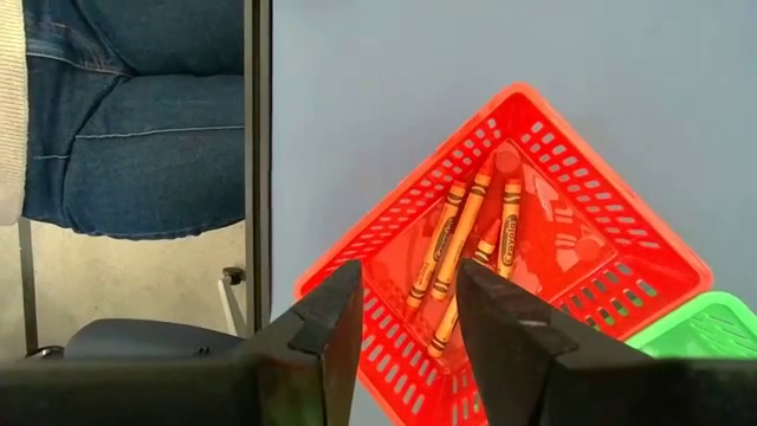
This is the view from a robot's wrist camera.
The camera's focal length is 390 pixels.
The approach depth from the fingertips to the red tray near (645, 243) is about 56 millimetres.
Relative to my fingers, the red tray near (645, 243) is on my right.
